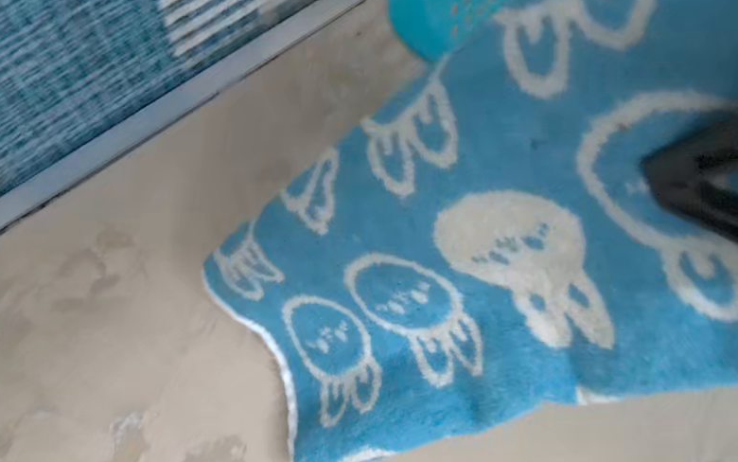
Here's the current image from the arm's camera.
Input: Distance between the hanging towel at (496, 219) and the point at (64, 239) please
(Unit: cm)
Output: 28.0cm.
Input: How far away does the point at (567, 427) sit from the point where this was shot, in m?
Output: 0.335m.
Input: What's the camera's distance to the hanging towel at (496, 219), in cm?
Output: 20.1cm.
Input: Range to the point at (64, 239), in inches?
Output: 14.5in.
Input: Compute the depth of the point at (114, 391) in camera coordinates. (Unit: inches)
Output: 13.1in.
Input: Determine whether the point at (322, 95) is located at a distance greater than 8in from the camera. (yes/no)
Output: Yes.
